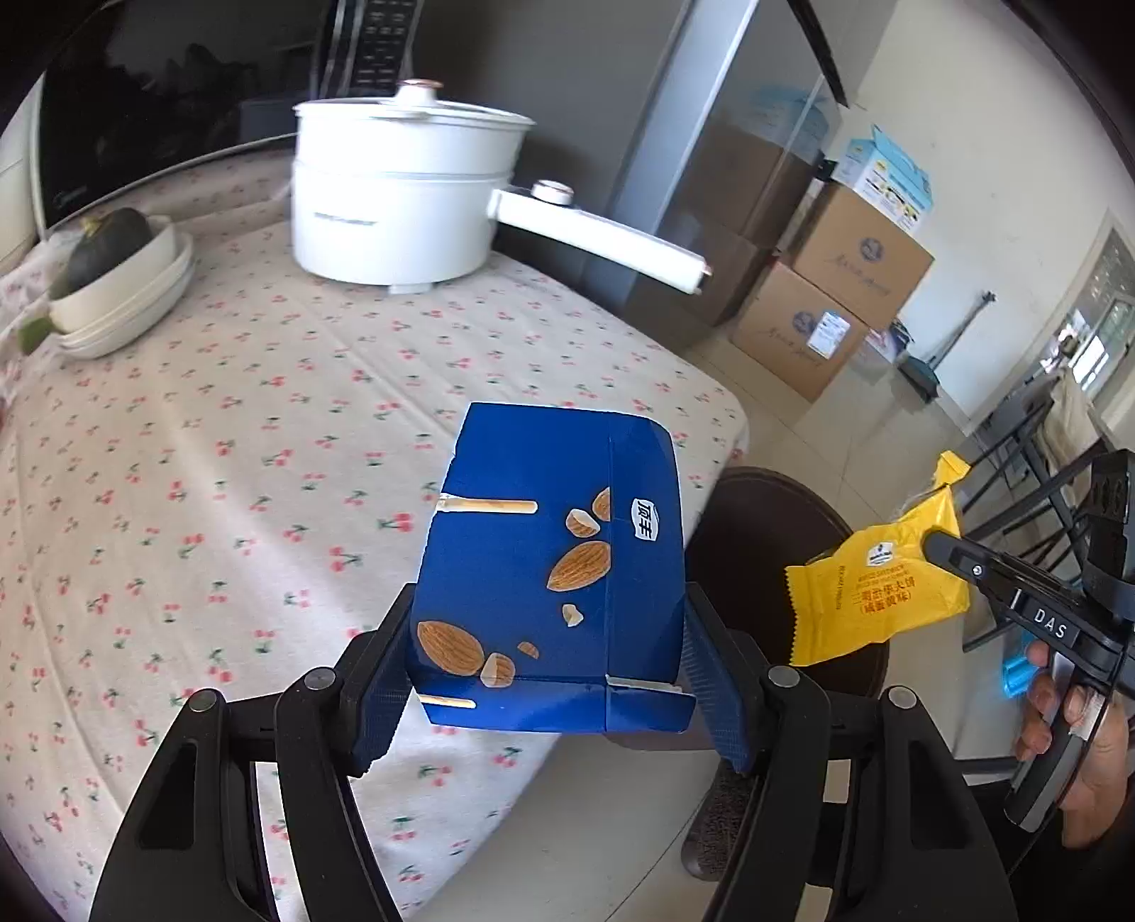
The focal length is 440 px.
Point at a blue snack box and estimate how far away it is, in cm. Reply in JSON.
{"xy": [596, 664], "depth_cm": 9.0}
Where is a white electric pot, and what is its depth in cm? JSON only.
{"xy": [399, 184], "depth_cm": 27.7}
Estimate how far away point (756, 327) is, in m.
1.113
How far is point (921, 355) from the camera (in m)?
1.802
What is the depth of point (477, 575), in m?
0.101
